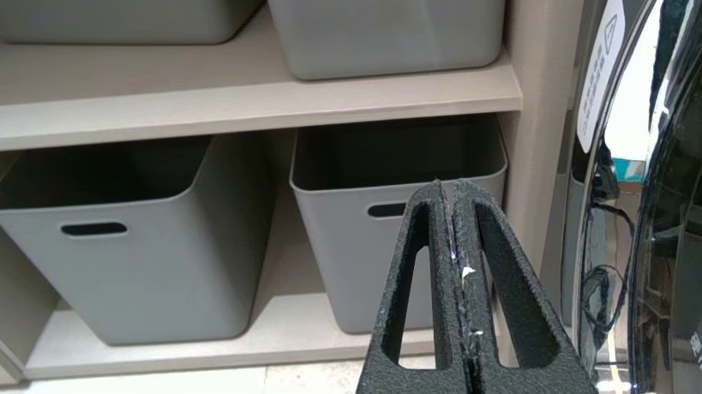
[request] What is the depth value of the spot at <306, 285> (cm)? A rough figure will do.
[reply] 90 cm
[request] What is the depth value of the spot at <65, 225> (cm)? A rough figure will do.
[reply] 68 cm
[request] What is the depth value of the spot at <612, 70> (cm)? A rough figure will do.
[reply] 28 cm
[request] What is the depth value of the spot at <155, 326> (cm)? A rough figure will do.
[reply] 83 cm
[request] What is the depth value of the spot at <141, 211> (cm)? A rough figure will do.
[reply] 66 cm
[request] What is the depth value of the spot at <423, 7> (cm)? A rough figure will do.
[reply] 53 cm
